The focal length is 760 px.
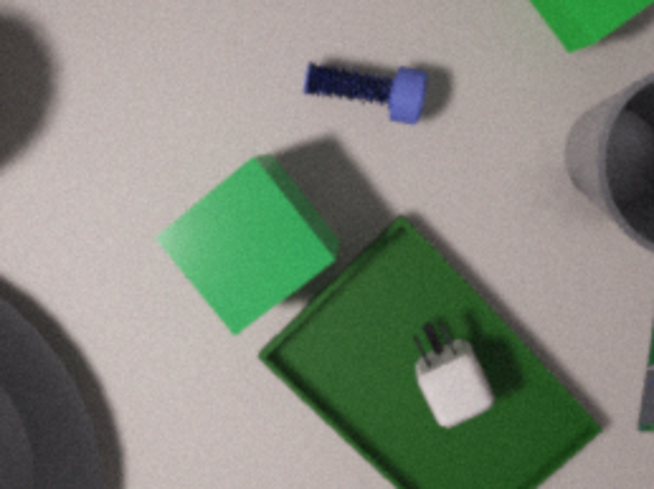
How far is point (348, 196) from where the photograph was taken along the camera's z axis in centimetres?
34.8

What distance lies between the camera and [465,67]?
0.336 meters

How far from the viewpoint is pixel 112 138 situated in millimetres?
350

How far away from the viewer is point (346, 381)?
358 mm

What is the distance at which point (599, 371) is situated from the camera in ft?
1.156

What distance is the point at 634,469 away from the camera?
1.176ft

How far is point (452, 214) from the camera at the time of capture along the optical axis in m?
0.346

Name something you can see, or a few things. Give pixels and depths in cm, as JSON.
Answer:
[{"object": "tray", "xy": [384, 404], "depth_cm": 35.8}, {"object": "bolt", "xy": [391, 92], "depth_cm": 32.0}, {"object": "plug", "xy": [452, 378], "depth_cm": 32.1}, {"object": "block", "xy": [249, 241], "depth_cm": 30.1}]
